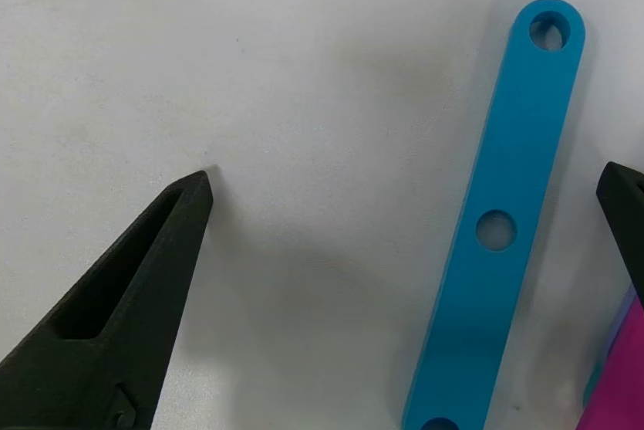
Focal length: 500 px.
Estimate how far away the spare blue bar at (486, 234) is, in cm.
11.5
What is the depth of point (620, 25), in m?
0.129
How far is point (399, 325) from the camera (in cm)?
12.5
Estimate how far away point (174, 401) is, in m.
0.125
